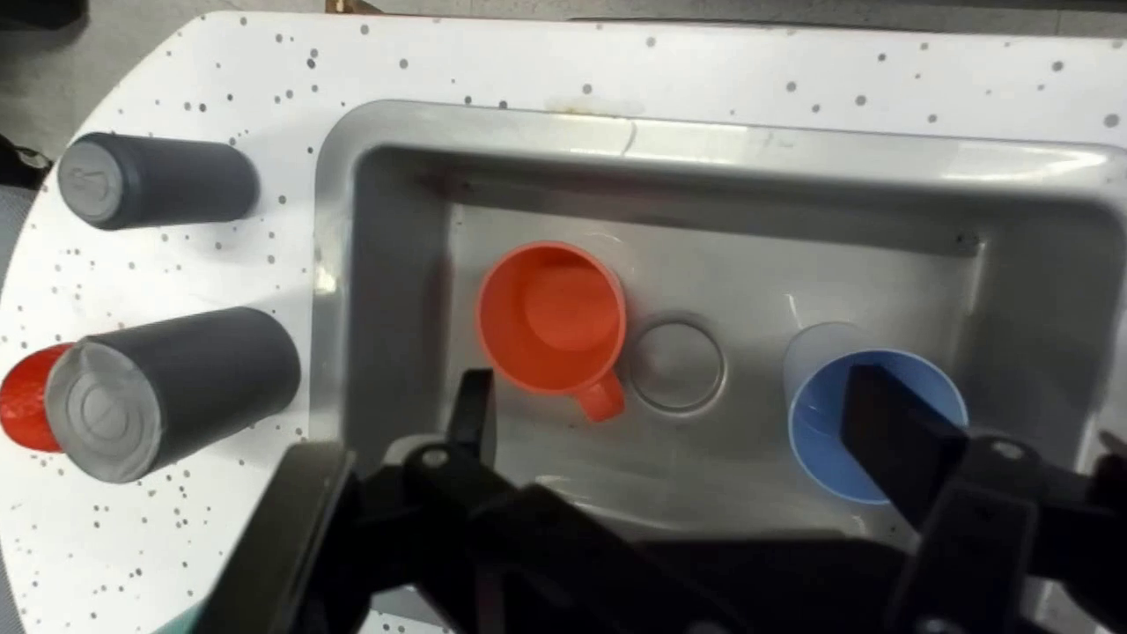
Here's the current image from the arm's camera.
**If the robot clears objects from left to right in the image, which does it pick first, the blue cup at [804, 362] or the orange-red cup at [549, 298]?
A: the orange-red cup B: the blue cup**
A: the orange-red cup

**Suppose someone exchanges the positions of the orange-red cup at [549, 298] and the blue cup at [804, 362]; where would the blue cup at [804, 362] sit relative to the orange-red cup at [549, 298] in the photo, right or left?
A: right B: left**
B: left

